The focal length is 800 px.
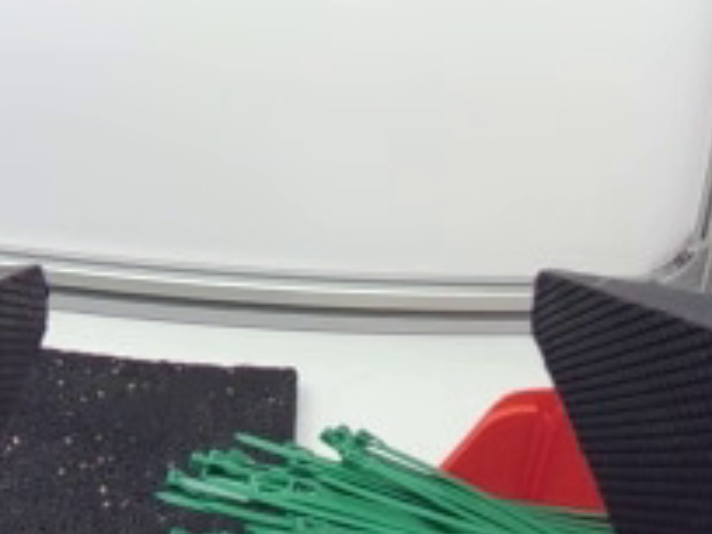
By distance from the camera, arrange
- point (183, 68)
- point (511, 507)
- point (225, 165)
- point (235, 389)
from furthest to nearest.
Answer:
point (225, 165) > point (183, 68) > point (235, 389) > point (511, 507)

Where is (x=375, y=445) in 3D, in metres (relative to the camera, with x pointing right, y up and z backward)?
(0.010, -0.087, -0.381)

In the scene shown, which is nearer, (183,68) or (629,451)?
(629,451)

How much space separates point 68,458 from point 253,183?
0.286m

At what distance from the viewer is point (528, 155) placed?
652 mm

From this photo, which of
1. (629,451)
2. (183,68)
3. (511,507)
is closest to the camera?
(629,451)

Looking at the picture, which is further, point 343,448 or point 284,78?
point 284,78

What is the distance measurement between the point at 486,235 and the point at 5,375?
23.98 inches

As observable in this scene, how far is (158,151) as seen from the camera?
630mm

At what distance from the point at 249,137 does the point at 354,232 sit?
12.0 centimetres

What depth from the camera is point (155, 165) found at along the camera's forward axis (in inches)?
25.01

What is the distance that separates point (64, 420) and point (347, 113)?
1.054 feet

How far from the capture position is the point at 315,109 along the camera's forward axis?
2.044 ft

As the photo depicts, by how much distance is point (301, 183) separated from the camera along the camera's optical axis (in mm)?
650

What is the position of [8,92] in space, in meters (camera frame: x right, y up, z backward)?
(-0.286, 0.135, -0.599)

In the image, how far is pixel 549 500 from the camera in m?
0.378

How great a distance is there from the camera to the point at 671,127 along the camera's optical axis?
648mm

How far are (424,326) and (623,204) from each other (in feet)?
0.673

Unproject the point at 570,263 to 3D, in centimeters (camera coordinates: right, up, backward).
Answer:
(19.1, -0.2, -69.6)

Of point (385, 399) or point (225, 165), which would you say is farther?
point (225, 165)

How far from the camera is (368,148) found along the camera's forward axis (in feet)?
2.101

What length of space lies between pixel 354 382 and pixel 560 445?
24.5 centimetres

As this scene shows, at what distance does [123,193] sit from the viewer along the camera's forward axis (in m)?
0.645
